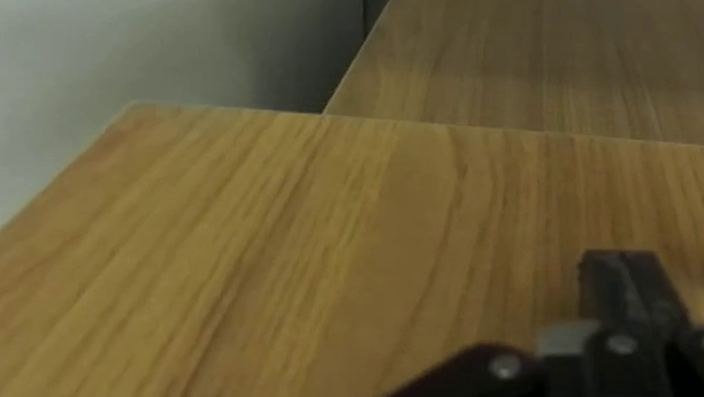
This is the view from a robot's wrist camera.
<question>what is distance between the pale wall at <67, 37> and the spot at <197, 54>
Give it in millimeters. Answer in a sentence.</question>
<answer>The estimated distance from the spot at <197, 54> to the pale wall at <67, 37> is 142mm.</answer>
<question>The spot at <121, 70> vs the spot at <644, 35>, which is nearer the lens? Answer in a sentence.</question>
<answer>Of the spot at <121, 70> and the spot at <644, 35>, nearest the camera position is the spot at <121, 70>.</answer>
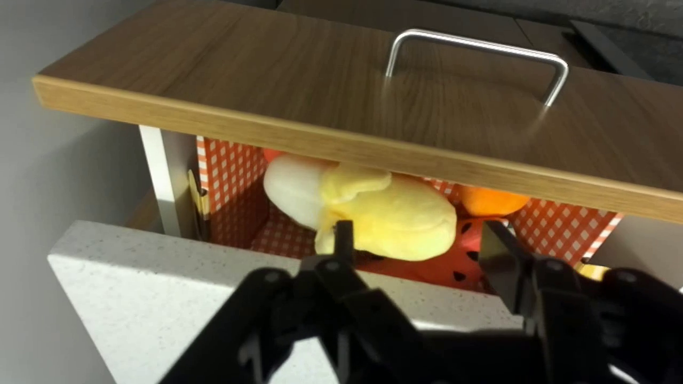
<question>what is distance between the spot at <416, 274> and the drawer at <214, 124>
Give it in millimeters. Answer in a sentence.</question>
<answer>The estimated distance from the drawer at <214, 124> to the spot at <416, 274> is 172mm.</answer>
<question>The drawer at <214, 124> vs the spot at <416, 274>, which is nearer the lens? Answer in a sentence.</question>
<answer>Of the drawer at <214, 124> and the spot at <416, 274>, nearest the camera position is the drawer at <214, 124>.</answer>
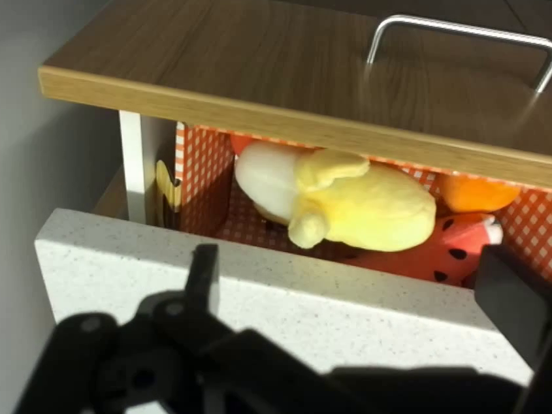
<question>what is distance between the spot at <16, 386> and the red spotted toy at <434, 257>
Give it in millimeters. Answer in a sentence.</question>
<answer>The estimated distance from the red spotted toy at <434, 257> to the spot at <16, 386> is 401mm.</answer>
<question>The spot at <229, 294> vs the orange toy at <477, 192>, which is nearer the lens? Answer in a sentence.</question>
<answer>Of the spot at <229, 294> and the orange toy at <477, 192>, nearest the camera position is the spot at <229, 294>.</answer>
